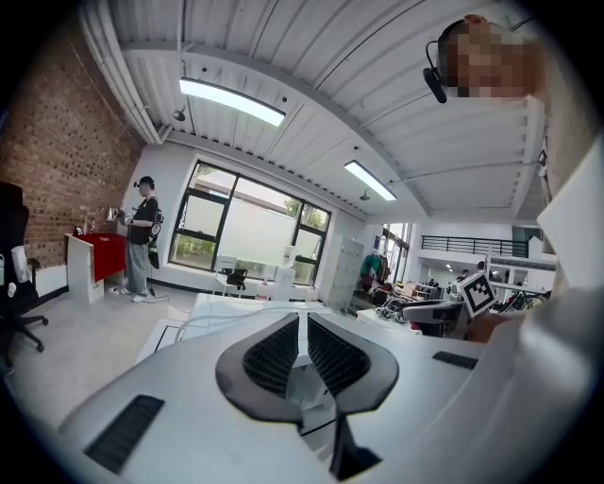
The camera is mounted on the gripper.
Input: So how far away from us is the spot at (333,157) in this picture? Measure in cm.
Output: 218.1 cm
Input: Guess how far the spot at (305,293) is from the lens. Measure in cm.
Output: 336.3 cm
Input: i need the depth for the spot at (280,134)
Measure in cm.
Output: 188.9 cm
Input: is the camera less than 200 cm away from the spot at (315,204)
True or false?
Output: false
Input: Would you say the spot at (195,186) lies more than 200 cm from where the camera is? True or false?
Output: true
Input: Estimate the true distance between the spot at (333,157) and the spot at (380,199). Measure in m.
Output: 1.740 m
